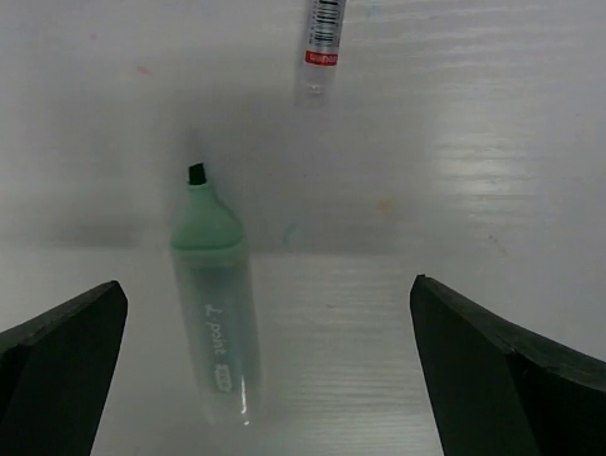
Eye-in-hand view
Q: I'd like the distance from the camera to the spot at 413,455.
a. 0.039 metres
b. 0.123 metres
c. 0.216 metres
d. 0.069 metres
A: c.
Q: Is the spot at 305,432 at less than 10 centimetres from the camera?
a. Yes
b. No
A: b.
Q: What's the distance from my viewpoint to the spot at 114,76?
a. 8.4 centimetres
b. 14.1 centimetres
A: b.
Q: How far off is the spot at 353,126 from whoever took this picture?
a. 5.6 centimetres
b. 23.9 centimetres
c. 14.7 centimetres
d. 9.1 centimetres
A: c.
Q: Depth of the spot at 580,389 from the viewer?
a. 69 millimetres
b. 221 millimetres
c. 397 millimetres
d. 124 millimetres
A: a.
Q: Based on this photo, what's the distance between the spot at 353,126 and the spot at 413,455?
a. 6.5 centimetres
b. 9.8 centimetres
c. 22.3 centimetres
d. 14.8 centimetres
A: d.
